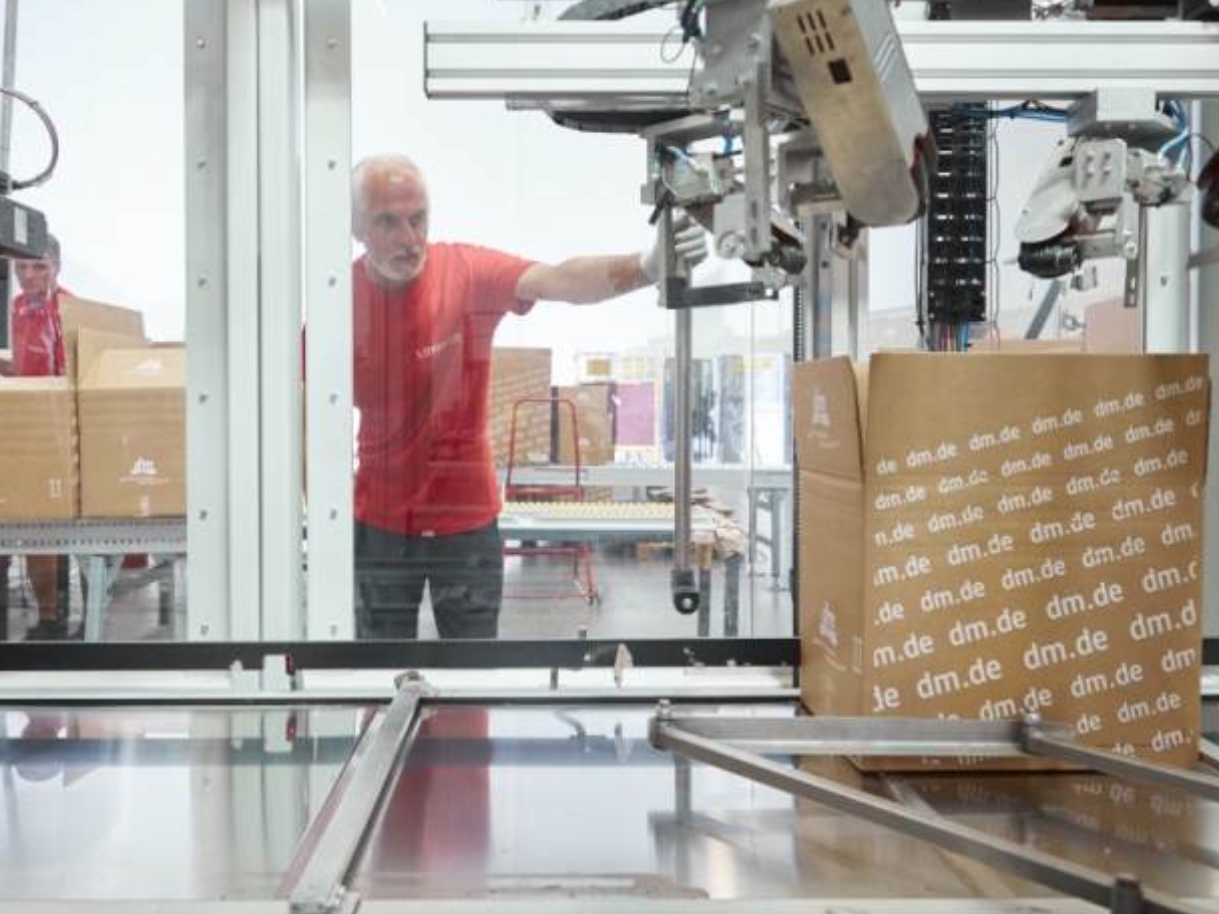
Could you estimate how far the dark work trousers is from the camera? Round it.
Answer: 2.9 m
